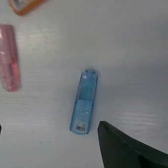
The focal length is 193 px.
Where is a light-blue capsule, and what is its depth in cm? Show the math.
Position in the image: (84, 102)
Endpoints: (78, 134), (90, 69)
Apparent size = √((90 - 78)² + (134 - 69)²) = 66 px
Real size ≈ 8.6 cm
Depth = focal length × real size / apparent size = 193 × 8.6 / 66 = 25.1 cm
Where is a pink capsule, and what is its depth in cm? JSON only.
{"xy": [6, 58], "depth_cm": 24.2}
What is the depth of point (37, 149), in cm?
28.5
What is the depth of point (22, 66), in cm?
25.1
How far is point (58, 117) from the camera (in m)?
0.26
